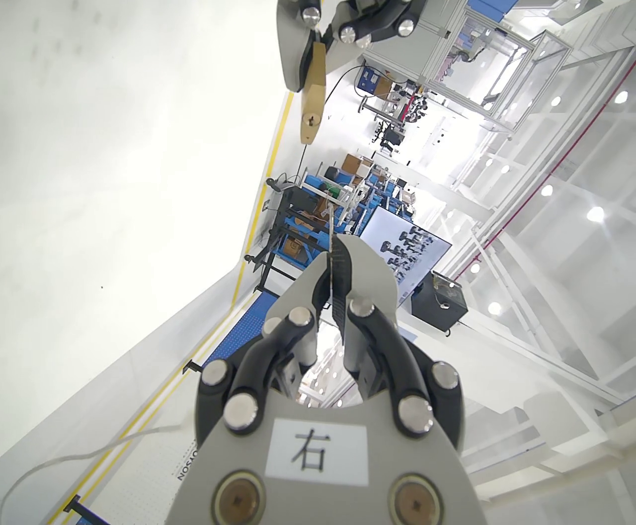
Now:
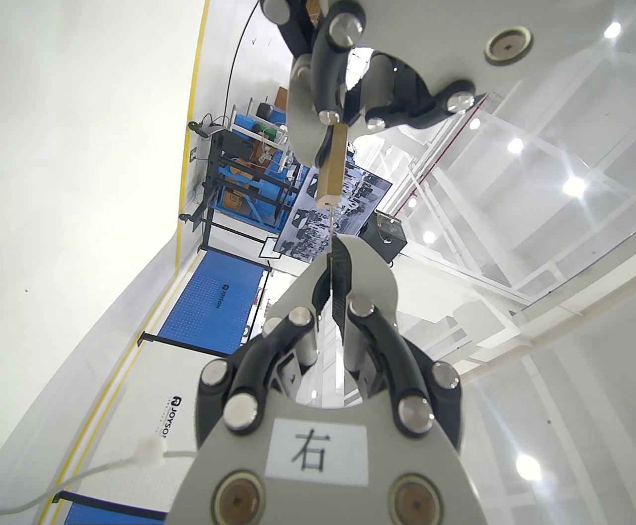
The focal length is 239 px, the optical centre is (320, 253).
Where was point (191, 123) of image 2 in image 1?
[268, 179]
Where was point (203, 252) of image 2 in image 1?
[259, 293]
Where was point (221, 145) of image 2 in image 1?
[290, 199]
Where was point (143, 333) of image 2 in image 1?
[190, 361]
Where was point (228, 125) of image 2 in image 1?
[299, 183]
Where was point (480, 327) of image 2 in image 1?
[558, 426]
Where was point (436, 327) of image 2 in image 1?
[501, 420]
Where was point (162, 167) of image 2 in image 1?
[240, 207]
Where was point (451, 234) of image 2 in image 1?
[522, 308]
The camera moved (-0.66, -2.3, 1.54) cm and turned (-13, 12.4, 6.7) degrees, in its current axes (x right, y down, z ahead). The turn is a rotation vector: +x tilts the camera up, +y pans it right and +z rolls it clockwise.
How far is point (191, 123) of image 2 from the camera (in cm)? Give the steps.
In image 1: (268, 179)
Lens distortion: too large to triangulate
Depth ≈ 180.0 cm
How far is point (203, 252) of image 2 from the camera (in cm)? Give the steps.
In image 1: (259, 293)
Lens distortion: small
With the camera's turn undone = (259, 293) rotated by (13, -12.4, -6.7) degrees = (204, 250)
Disparity in y = 250 − 252 = -2 px, too small to triangulate
Depth ≈ 348.7 cm
